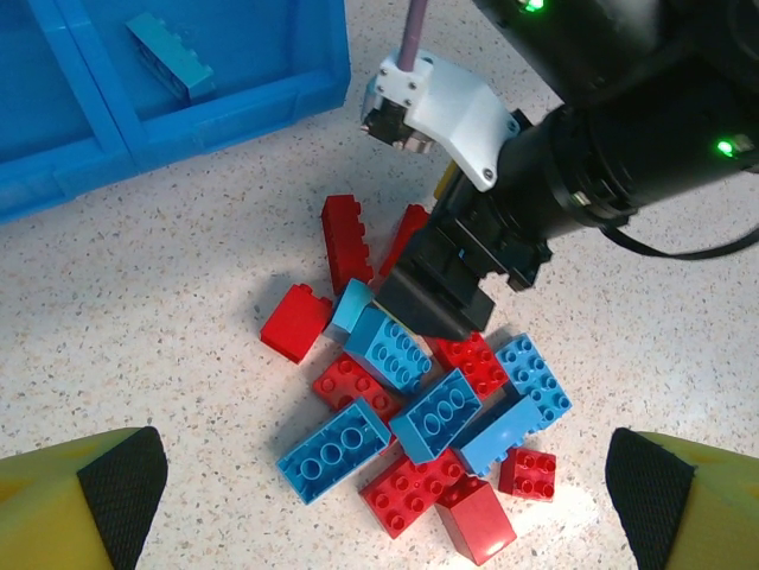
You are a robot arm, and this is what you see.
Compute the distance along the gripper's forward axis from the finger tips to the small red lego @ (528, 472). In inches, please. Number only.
6.2

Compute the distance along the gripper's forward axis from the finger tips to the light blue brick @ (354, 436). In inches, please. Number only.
5.4

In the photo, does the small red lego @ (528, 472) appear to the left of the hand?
No.

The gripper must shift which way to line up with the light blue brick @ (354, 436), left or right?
left

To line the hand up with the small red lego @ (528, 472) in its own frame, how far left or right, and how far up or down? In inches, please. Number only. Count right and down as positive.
3.9, 7.3

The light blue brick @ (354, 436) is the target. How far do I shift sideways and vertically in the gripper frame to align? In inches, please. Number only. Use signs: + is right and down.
-0.7, 5.2

